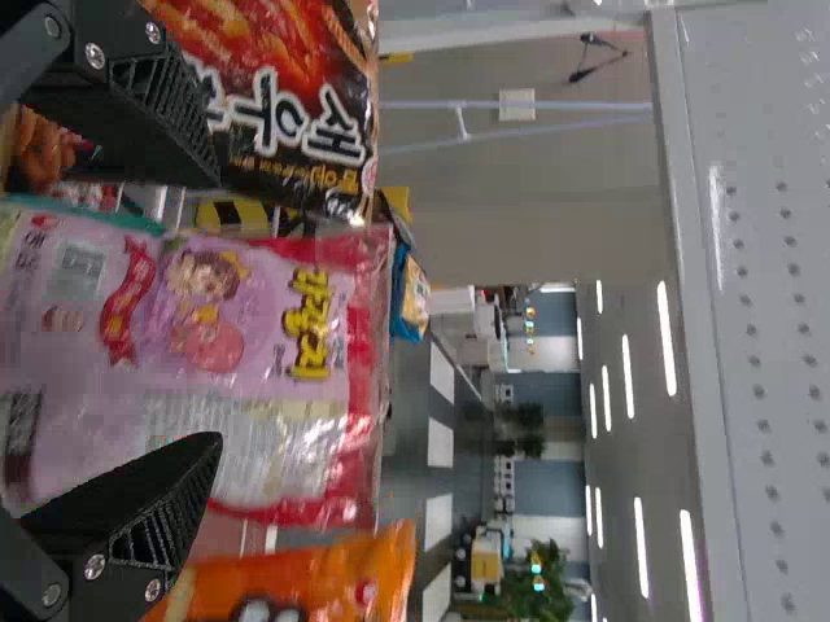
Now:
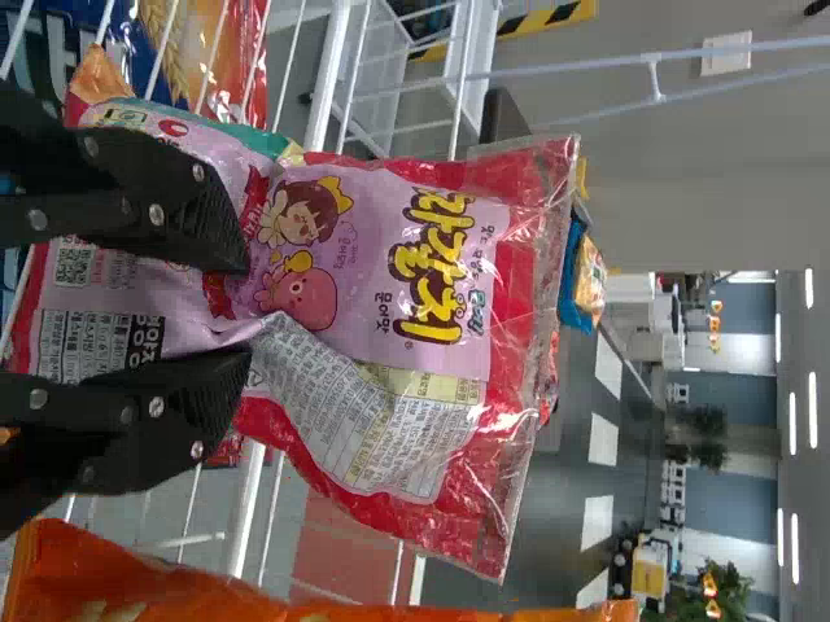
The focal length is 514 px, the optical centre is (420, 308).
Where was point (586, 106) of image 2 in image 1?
[407, 140]
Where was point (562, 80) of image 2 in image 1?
[385, 115]
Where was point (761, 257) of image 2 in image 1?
[555, 272]
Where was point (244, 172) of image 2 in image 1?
[120, 248]
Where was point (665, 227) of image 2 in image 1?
[479, 248]
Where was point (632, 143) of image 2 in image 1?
[447, 174]
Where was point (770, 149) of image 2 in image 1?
[553, 186]
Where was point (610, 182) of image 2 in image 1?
[430, 208]
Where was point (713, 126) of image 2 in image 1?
[510, 164]
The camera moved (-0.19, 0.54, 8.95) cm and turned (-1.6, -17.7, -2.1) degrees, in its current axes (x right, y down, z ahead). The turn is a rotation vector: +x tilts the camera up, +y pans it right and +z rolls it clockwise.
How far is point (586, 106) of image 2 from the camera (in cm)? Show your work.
Same point in image 1: (407, 140)
Lens distortion: small
Corrected for the turn = (407, 140) rotated by (1.6, 17.7, 2.1) degrees = (577, 119)
Shift in y = 119 − 106 = 13 px
Pixels from centre = 119 − 308 = -189 px
Depth = (focal length × move down − pixels from centre × move ahead) / shift = (514 × 0.54 − (-189) × 8.95) / 13 = (277.56 − (-1691.55)) / 13 = 1969.11 / 13 = 151.5 cm
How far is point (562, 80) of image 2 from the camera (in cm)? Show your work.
Same point in image 1: (385, 115)
Lens distortion: small
Corrected for the turn = (385, 115) rotated by (1.6, 17.7, 2.1) degrees = (555, 94)
Shift in y = 94 − 80 = 14 px
Pixels from centre = 94 − 308 = -214 px
Depth = (focal length × move down − pixels from centre × move ahead) / shift = (514 × 0.54 − (-214) × 8.95) / 14 = (277.56 − (-1915.3)) / 14 = 2192.86 / 14 = 156.6 cm
